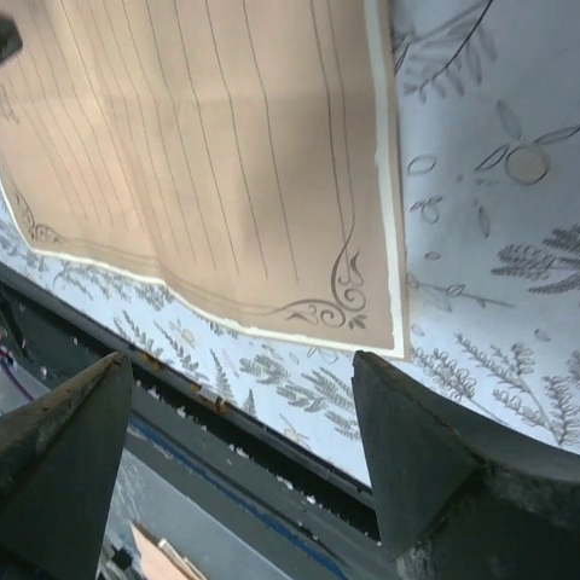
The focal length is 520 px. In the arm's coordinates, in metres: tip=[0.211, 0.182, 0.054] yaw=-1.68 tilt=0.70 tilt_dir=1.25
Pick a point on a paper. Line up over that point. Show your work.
Paper: at (184, 117)
Where the gripper would land: (337, 271)
Gap right in the picture ≈ -0.067 m
Gap up in the picture ≈ 0.036 m
Picture right, in the arm's axes = (cos(yaw), sin(yaw)) = (cos(-1.68), sin(-1.68)) = (-0.109, -0.994)
Picture up, in the arm's axes = (-sin(yaw), cos(yaw)) = (0.994, -0.109)
Move = gap right * picture right + gap up * picture up = -0.067 * (-0.109, -0.994) + 0.036 * (0.994, -0.109) = (0.043, 0.063) m
Goal = tip + move = (0.211, 0.182) + (0.043, 0.063) = (0.254, 0.245) m
Distance to move = sqrt(0.043^2 + 0.063^2) = 0.076 m
Lined up before moving (within 0.02 m)? 0.076 >= 0.02, so no
